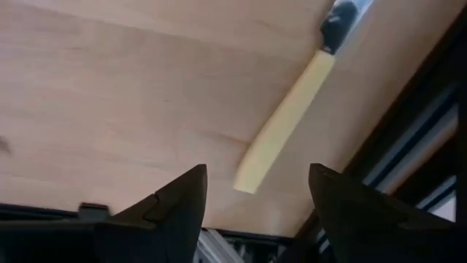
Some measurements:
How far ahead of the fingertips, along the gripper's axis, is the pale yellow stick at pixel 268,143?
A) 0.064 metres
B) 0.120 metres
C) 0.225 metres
A)
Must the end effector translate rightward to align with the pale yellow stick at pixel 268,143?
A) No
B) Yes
B)
